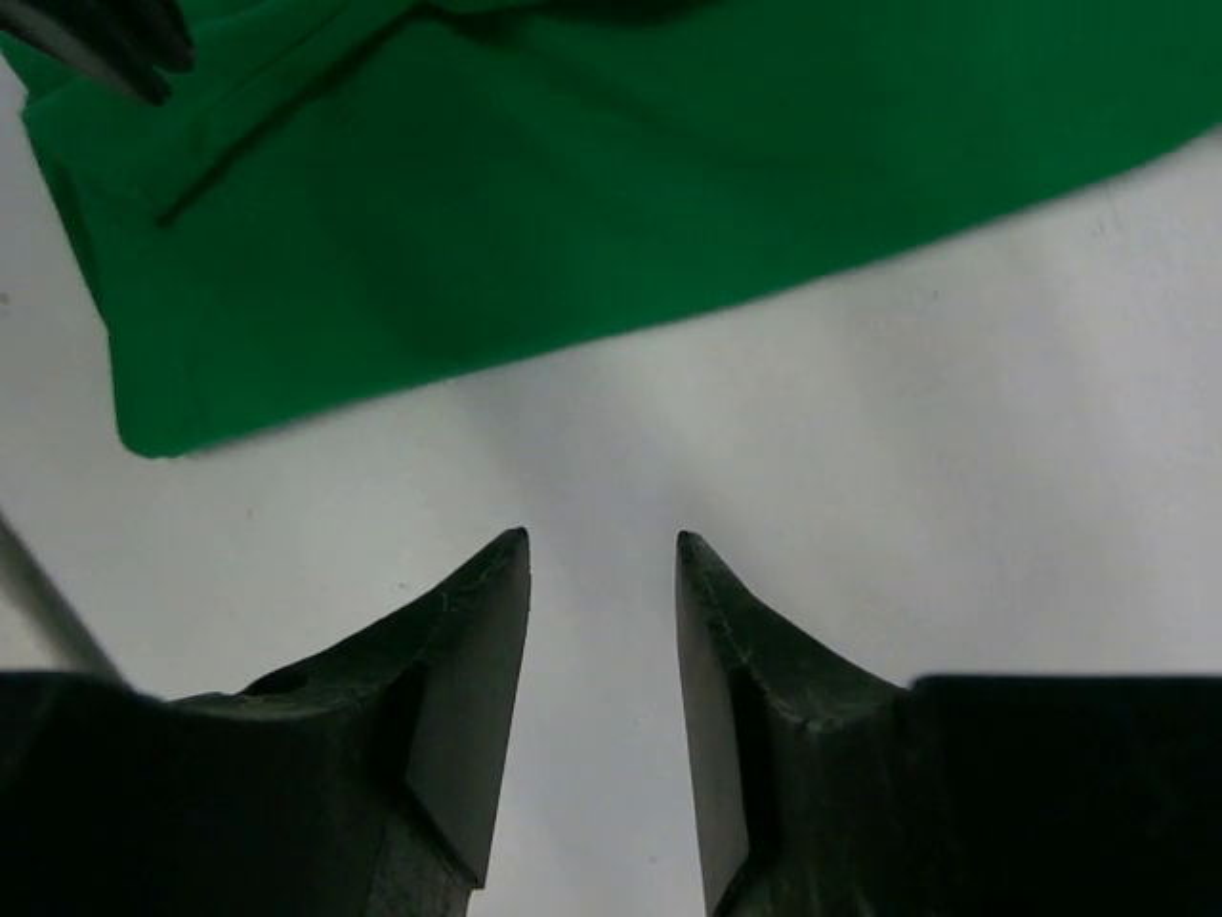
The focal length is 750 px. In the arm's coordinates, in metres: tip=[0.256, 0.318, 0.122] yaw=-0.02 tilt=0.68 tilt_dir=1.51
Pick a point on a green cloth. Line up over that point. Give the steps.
Green cloth: at (388, 195)
Spot straight below the gripper: (604, 446)
Gap right in the picture ≈ -0.066 m
Gap up in the picture ≈ 0.081 m
Picture right, in the arm's axes = (cos(yaw), sin(yaw)) = (cos(-0.02), sin(-0.02)) = (1.000, -0.020)
Picture up, in the arm's axes = (-sin(yaw), cos(yaw)) = (0.020, 1.000)
Move = gap right × picture right + gap up × picture up = -0.066 × (1.000, -0.020) + 0.081 × (0.020, 1.000) = (-0.064, 0.082) m
New position = tip + move = (0.256, 0.318) + (-0.064, 0.082) = (0.192, 0.400) m
Length of the move = √((-0.064)² + 0.082²) = 0.104 m
Lined up to begin with (within 0.02 m)? 0.104 ≥ 0.02, so no
